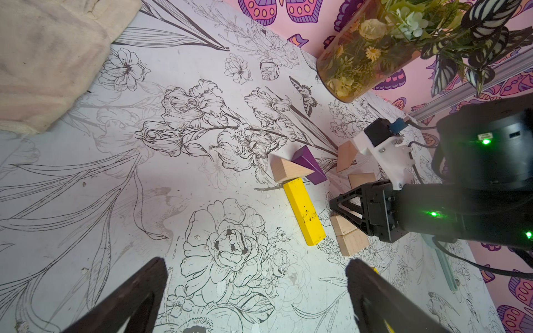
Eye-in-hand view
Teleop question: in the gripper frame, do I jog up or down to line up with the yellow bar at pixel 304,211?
down
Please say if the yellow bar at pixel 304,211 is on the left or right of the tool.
right
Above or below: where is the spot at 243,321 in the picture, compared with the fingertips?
below
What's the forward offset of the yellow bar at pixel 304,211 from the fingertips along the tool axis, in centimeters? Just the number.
15.3
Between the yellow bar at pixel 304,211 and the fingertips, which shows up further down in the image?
the fingertips
